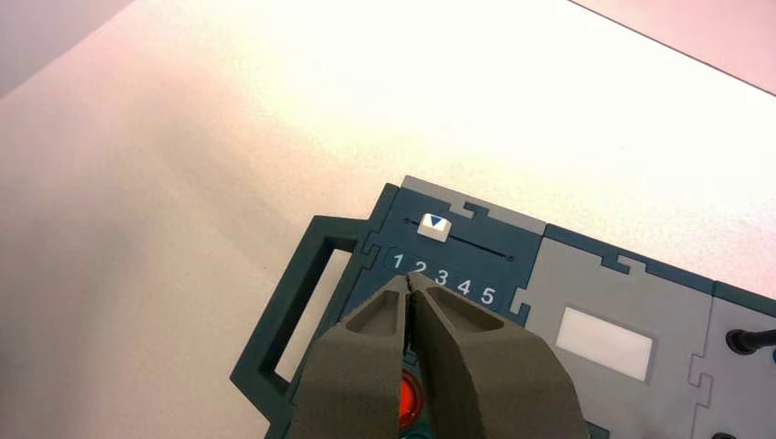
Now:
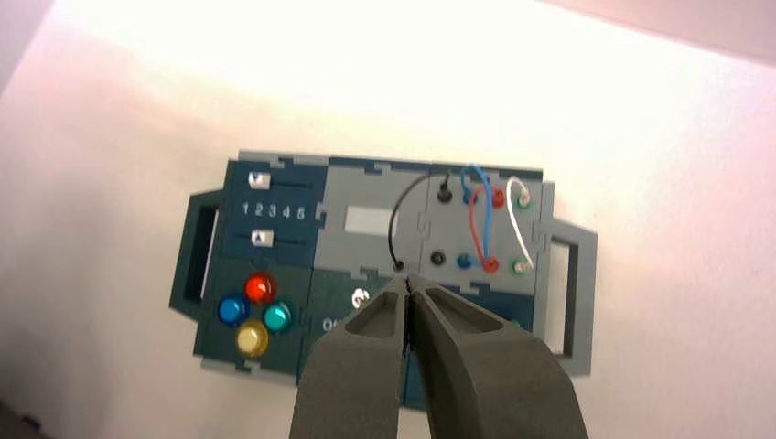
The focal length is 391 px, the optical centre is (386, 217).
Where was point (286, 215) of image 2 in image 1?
[464, 290]
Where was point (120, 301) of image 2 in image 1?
[133, 326]
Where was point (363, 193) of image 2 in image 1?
[596, 294]
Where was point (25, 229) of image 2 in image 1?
[48, 188]
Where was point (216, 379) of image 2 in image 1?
out of view
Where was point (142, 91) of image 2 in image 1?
[260, 73]
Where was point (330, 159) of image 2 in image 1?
[548, 227]
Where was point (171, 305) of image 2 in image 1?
[233, 378]
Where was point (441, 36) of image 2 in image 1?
[663, 117]
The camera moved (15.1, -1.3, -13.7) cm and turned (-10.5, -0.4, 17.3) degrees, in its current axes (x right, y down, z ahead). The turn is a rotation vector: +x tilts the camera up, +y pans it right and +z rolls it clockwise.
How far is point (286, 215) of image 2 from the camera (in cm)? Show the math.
Same point in image 1: (464, 290)
Lens distortion: small
Corrected for the turn = (464, 290) rotated by (10.5, 0.4, -17.3) degrees = (473, 192)
Disparity in x = 473 − 286 = 187 px
Pixels from centre = 473 − 386 = 87 px
Depth = (focal length × move right − pixels from centre × move ahead) ÷ disparity = (391 × 15.1 − 87 × (-13.7)) ÷ 187 = (5904.1 − (-1191.9)) ÷ 187 = 7096 ÷ 187 = 37.9 cm
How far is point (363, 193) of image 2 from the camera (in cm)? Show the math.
Same point in image 1: (596, 294)
Lens distortion: small
Corrected for the turn = (596, 294) rotated by (10.5, 0.4, -17.3) degrees = (601, 157)
Disparity in x = 601 − 363 = 238 px
Pixels from centre = 601 − 386 = 215 px
Depth = (focal length × move right − pixels from centre × move ahead) ÷ disparity = (391 × 15.1 − 215 × (-13.7)) ÷ 238 = (5904.1 − (-2945.5)) ÷ 238 = 8849.6 ÷ 238 = 37.2 cm
